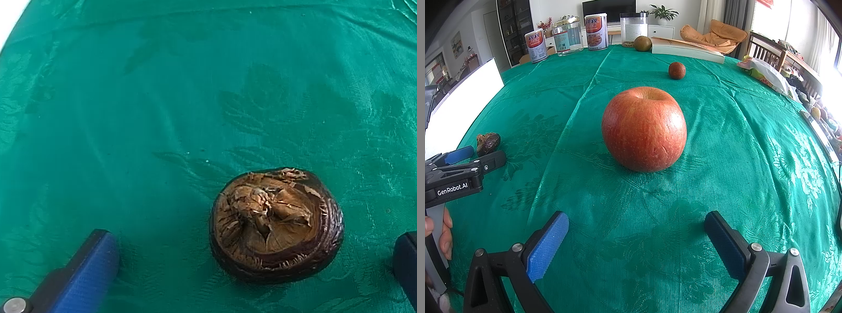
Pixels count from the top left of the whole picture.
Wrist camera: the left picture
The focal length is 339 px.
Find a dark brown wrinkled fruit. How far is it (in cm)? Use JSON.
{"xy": [275, 223], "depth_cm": 9.2}
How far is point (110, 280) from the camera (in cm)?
10.1
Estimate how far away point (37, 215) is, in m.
0.119
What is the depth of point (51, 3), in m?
0.224
